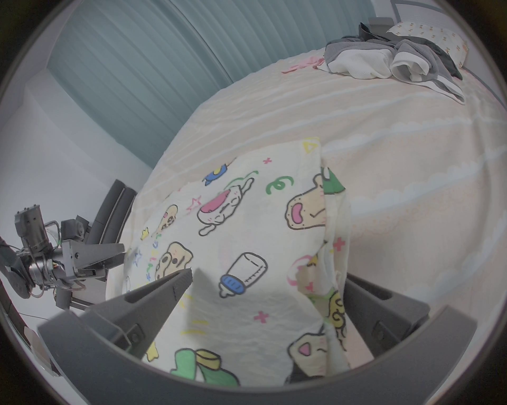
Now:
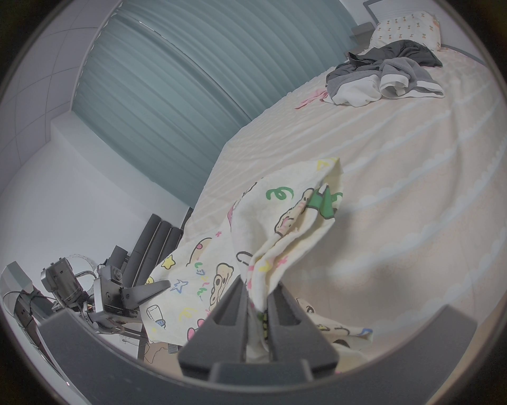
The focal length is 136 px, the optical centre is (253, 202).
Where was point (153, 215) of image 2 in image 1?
[116, 181]
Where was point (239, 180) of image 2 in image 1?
[195, 146]
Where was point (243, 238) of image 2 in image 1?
moved
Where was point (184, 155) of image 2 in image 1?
[154, 115]
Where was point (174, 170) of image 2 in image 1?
[141, 131]
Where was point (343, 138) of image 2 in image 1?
[333, 106]
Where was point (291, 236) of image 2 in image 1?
moved
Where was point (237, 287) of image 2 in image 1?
on the gripper
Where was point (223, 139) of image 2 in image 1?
[199, 100]
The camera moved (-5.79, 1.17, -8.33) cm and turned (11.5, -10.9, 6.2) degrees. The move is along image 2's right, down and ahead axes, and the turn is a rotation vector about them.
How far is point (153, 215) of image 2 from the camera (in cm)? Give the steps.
Match in image 1: (116, 181)
Lens distortion: too large to triangulate
Depth by eye ≈ 167.5 cm
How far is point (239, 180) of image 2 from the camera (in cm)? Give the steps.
Match in image 1: (195, 146)
Lens distortion: too large to triangulate
Depth by eye ≈ 49.2 cm
